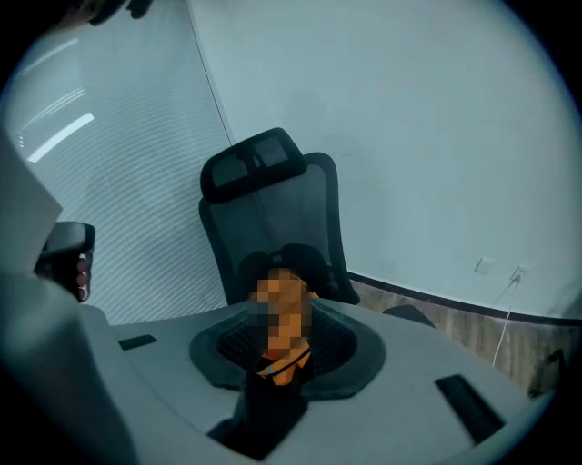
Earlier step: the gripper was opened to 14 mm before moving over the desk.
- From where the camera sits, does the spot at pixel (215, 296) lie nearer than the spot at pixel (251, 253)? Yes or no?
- No
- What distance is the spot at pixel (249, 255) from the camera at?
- 46.4 centimetres
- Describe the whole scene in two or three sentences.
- A black mesh office chair with a headrest stands behind a pale grey desk, near a plain wall and a panel with horizontal slat lines. A pixelated orange shape sits in the middle of the view, in front of a dark mesh form with a rounded outline. A white cable hangs from a wall outlet on the right, above a wood-look floor.
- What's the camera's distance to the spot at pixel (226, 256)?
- 48.1 centimetres
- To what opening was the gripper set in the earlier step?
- It was opened to 14 mm.
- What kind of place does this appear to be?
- It appears to be an office with a pale desk and plain walls.
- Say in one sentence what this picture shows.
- A wide-angle view of a pale desk with a blurred-out orange item on it and a dark mesh office chair behind.
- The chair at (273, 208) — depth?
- 44.4 centimetres
